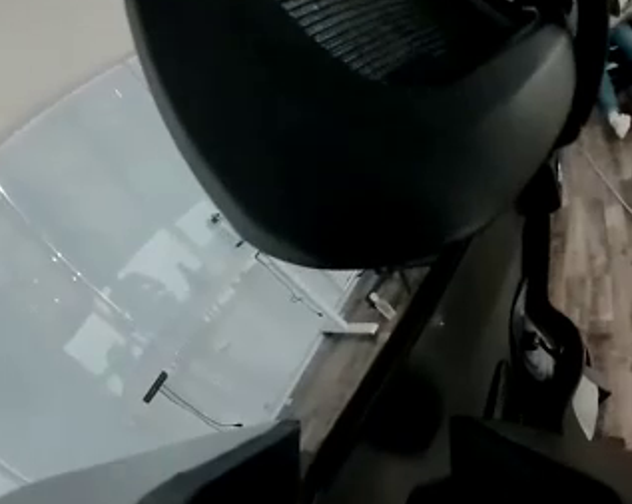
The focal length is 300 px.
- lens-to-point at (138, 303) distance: 1.6 metres
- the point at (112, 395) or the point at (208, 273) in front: the point at (112, 395)
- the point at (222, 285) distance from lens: 1.9 metres
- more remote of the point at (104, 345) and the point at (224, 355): the point at (224, 355)
